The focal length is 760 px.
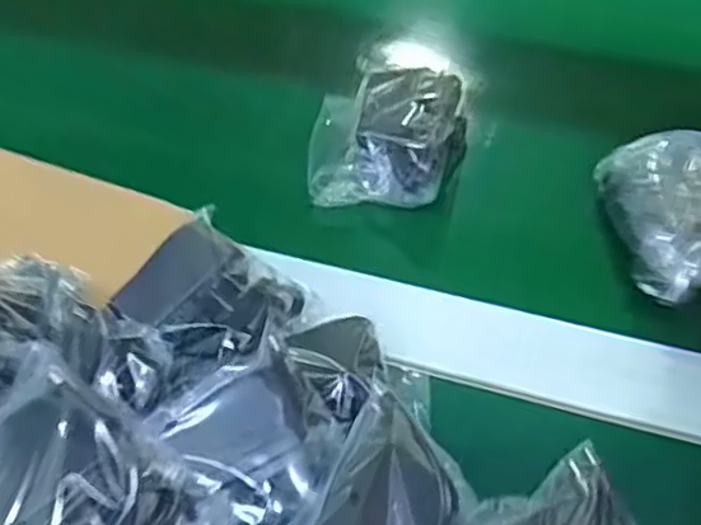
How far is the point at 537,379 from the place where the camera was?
0.394 meters

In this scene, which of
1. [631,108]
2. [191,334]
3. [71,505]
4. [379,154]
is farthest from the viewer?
[631,108]

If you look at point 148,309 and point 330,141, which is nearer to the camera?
point 148,309

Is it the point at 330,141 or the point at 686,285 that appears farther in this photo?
the point at 330,141

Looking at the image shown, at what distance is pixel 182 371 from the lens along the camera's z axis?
38.2 centimetres

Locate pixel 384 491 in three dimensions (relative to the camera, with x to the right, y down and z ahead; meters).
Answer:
(0.014, 0.093, 0.304)

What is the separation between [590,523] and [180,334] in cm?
22.1

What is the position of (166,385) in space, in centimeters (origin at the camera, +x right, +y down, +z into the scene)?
(-9.1, 6.1, 37.4)

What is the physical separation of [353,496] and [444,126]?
0.863 feet

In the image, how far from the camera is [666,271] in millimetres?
410

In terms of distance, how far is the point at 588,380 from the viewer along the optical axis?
389 millimetres

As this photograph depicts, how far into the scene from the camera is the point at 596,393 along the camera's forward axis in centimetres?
38.5

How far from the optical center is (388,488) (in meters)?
0.305

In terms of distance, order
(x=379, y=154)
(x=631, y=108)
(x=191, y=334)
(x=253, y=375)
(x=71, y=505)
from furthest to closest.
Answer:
(x=631, y=108) > (x=379, y=154) > (x=191, y=334) > (x=253, y=375) > (x=71, y=505)

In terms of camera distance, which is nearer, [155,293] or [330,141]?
[155,293]

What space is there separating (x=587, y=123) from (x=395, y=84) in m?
0.198

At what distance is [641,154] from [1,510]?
0.382 metres

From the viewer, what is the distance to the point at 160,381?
0.373 meters

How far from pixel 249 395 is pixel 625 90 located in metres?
0.441

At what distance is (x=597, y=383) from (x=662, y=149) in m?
0.156

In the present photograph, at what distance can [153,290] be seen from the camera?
412 millimetres

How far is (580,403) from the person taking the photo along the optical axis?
0.385 metres

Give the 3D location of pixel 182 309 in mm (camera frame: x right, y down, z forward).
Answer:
(-89, 25, 406)
